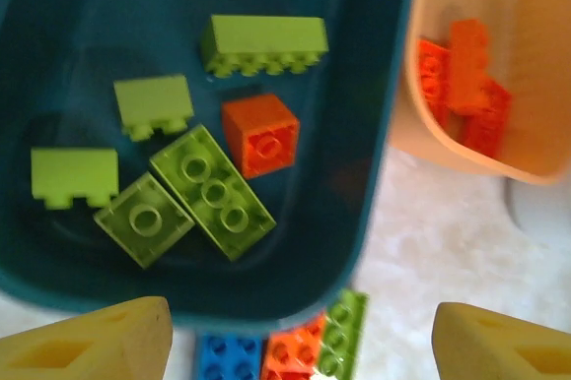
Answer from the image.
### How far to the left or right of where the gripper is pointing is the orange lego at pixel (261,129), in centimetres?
2.1 left

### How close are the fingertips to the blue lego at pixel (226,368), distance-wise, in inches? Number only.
5.1

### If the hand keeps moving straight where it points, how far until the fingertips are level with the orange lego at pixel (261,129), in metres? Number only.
0.122

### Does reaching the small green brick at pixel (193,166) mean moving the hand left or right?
left

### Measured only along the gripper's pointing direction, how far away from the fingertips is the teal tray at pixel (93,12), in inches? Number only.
5.6

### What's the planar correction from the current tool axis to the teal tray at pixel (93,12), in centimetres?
10.8 left; 6.2 up

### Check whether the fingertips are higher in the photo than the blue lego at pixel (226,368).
yes

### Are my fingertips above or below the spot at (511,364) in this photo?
above

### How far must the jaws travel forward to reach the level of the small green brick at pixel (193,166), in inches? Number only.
4.3

